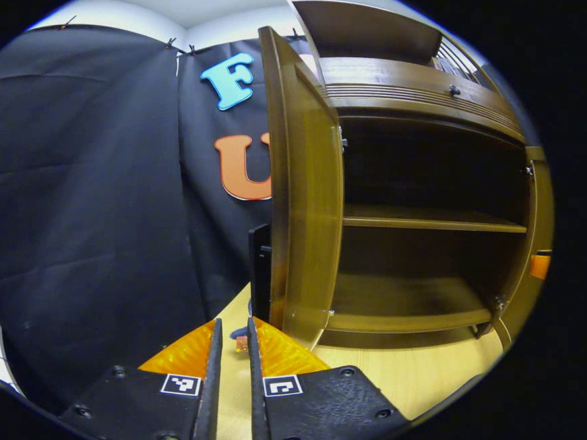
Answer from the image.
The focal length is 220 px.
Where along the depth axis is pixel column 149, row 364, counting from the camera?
2.3 inches or so.
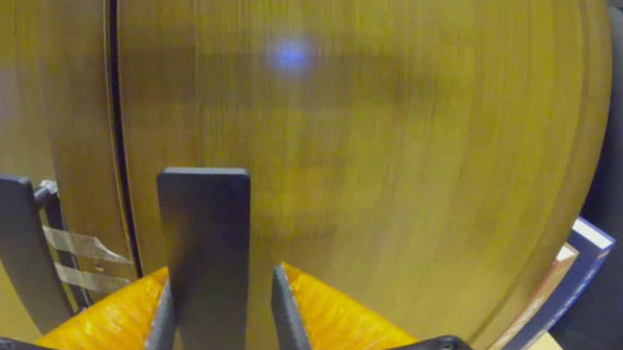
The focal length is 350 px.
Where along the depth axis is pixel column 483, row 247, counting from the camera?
7.3 inches or so.
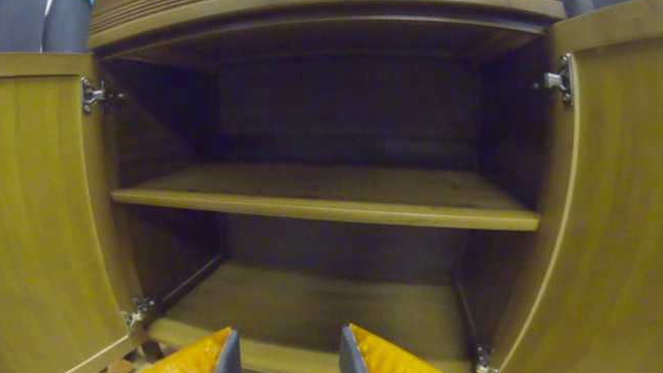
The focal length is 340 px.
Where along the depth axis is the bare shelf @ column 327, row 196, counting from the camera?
14.3 inches or so.
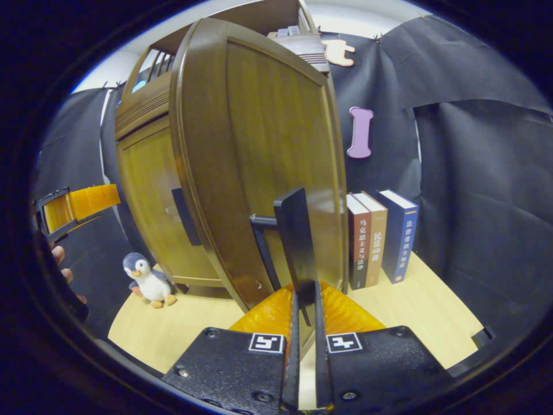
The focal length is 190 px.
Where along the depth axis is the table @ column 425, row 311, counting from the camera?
11.2 inches or so.
